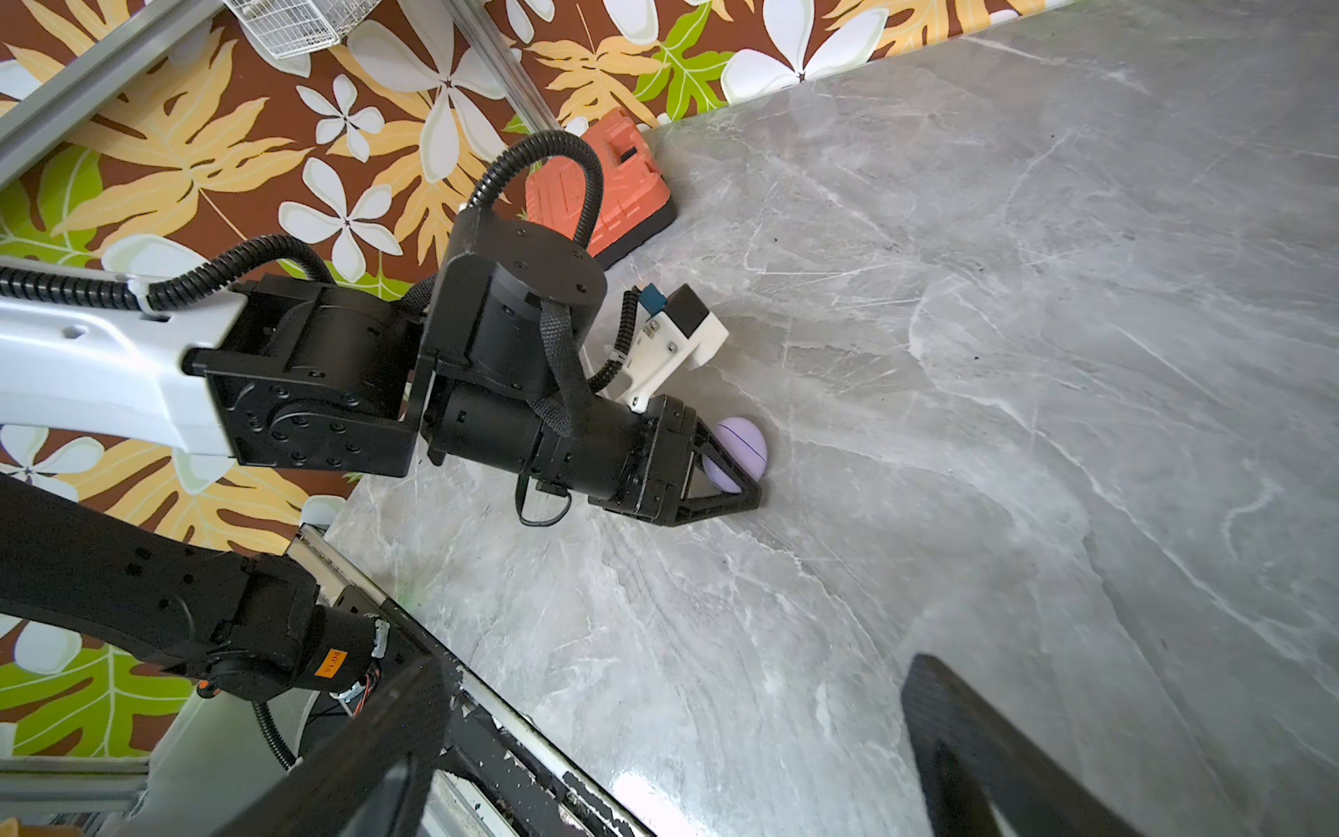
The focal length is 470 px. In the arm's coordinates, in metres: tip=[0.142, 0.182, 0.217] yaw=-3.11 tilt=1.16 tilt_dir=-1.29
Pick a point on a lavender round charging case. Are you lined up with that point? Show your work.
Lavender round charging case: pixel (736, 449)
Going straight down, the gripper lands at: (868, 749)
Gap right in the image ~ -0.045 m
Gap up in the image ~ 0.168 m
Image right, in the arm's axes = (cos(yaw), sin(yaw)) = (cos(-3.11), sin(-3.11)) = (-1.000, -0.032)
Image up, in the arm's axes = (-sin(yaw), cos(yaw)) = (0.032, -1.000)
Move = gap right * image right + gap up * image up = -0.045 * (-1.000, -0.032) + 0.168 * (0.032, -1.000) = (0.050, -0.167) m
Goal = tip + move = (0.142, 0.182) + (0.050, -0.167) = (0.192, 0.015) m
Distance to move = sqrt(0.050**2 + (-0.167)**2) = 0.174 m
Lined up (within 0.02 m)? 0.174 >= 0.02, so no
